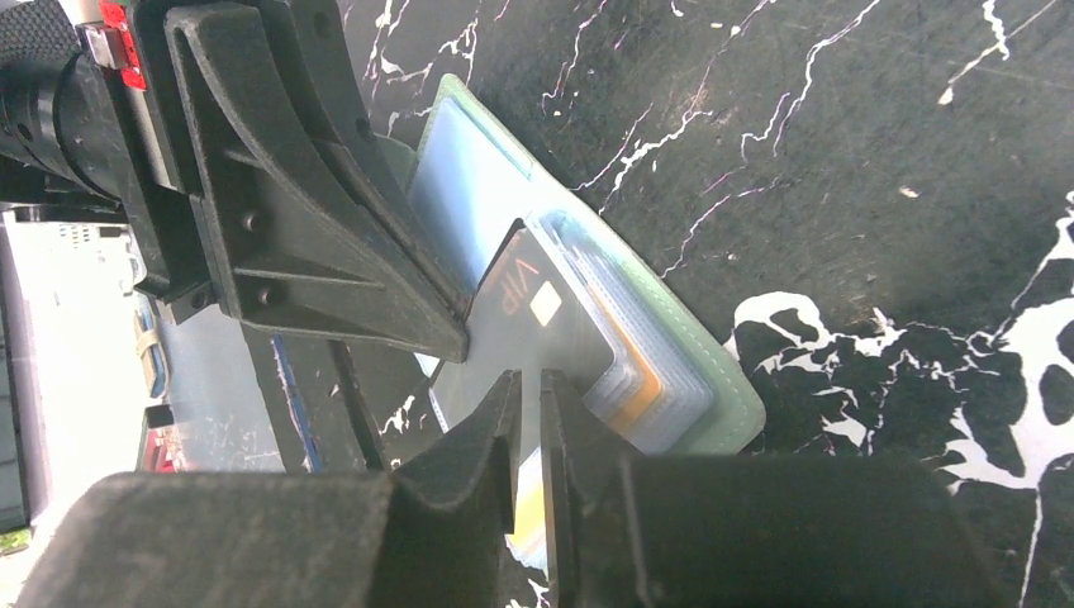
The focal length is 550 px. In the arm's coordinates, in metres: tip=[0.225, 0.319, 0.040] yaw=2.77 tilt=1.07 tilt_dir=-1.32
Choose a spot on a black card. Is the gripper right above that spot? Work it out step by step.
Black card: pixel (535, 332)
Where the gripper would land: (598, 366)
Offset right in the picture ≈ -0.006 m
Offset up in the picture ≈ 0.012 m
Picture right, in the arm's axes = (cos(yaw), sin(yaw)) = (cos(2.77), sin(2.77)) = (-0.932, 0.363)
Picture up, in the arm's axes = (-sin(yaw), cos(yaw)) = (-0.363, -0.932)
Move = offset right × picture right + offset up × picture up = -0.006 × (-0.932, 0.363) + 0.012 × (-0.363, -0.932) = (0.001, -0.013) m
Goal = tip + move = (0.225, 0.319) + (0.001, -0.013) = (0.226, 0.306) m
Length of the move = √(0.001² + (-0.013)²) = 0.013 m
Lined up (within 0.02 m)? 0.013 < 0.02, so yes
